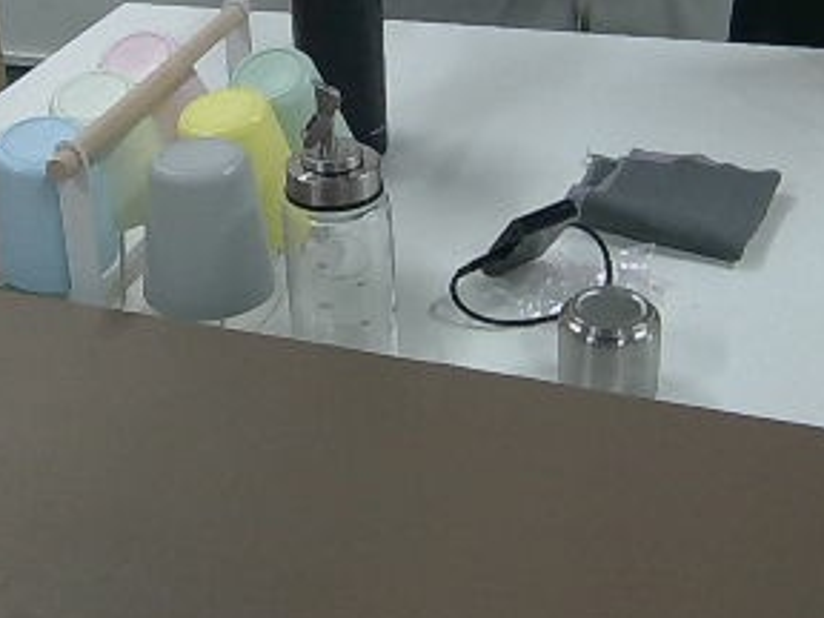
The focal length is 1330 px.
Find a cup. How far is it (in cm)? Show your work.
Pixel: (210, 267)
Opposite edges: (150, 228), (261, 228)
Apparent size = 261 - 150 = 111 px
Physical size ≈ 6.0 cm
Distance from the camera = focal length * physical size / apparent size = 1330 * 6.0 / 111 = 71.9 cm
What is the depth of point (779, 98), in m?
1.108
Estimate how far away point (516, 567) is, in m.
0.513
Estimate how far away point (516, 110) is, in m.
1.123
